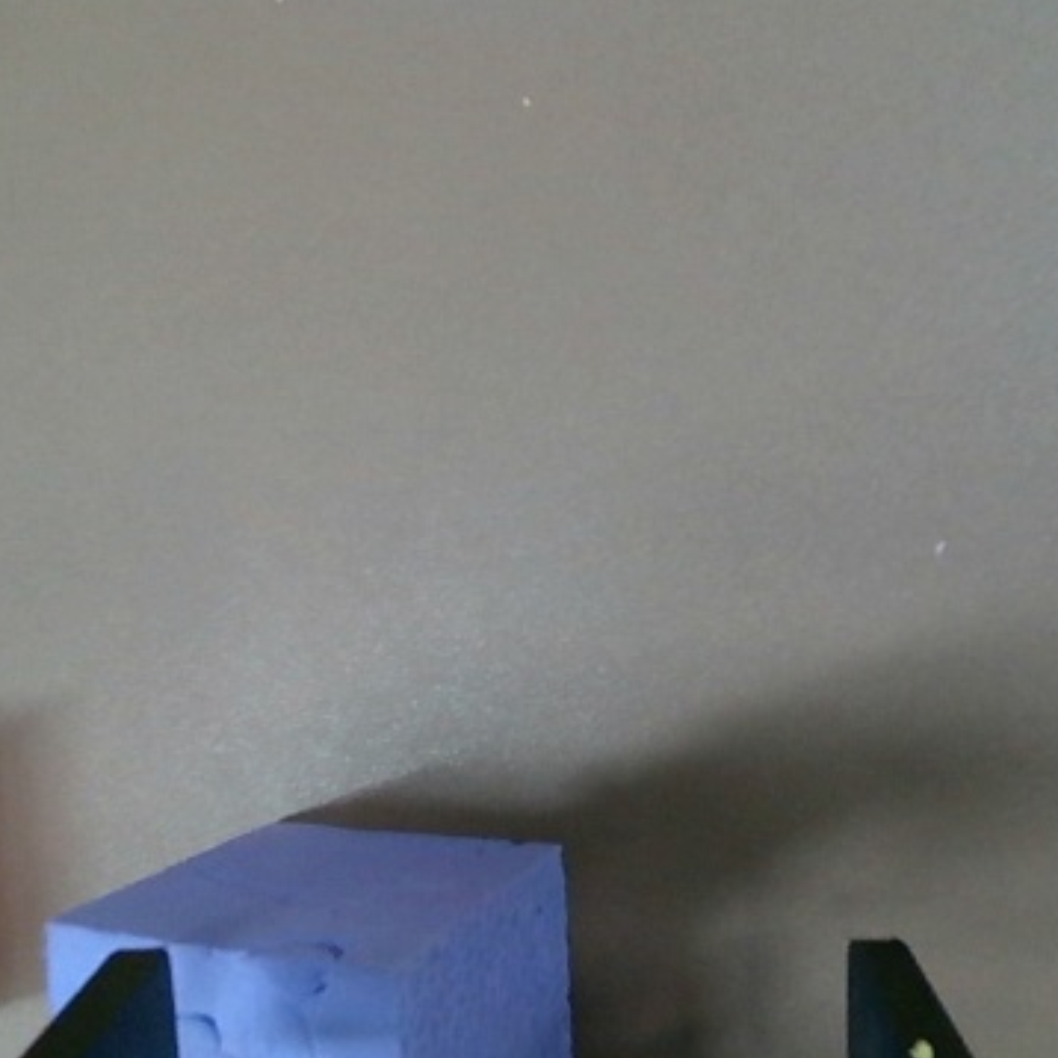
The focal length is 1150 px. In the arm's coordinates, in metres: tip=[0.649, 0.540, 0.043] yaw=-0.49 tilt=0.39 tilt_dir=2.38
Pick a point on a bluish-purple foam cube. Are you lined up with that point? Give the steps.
Bluish-purple foam cube: at (367, 979)
Going straight down, the gripper lands at: (613, 874)
Offset right in the image ≈ -0.013 m
Offset up in the image ≈ 0.002 m
Image right, in the arm's axes = (cos(yaw), sin(yaw)) = (cos(-0.49), sin(-0.49)) = (0.882, -0.471)
Image up, in the arm's axes = (-sin(yaw), cos(yaw)) = (0.471, 0.882)
Move = offset right × image right + offset up × image up = -0.013 × (0.882, -0.471) + 0.002 × (0.471, 0.882) = (-0.011, 0.008) m
New position = tip + move = (0.649, 0.540) + (-0.011, 0.008) = (0.638, 0.548) m
Length of the move = √((-0.011)² + 0.008²) = 0.014 m
Lined up (within 0.02 m)? 0.014 < 0.02, so yes
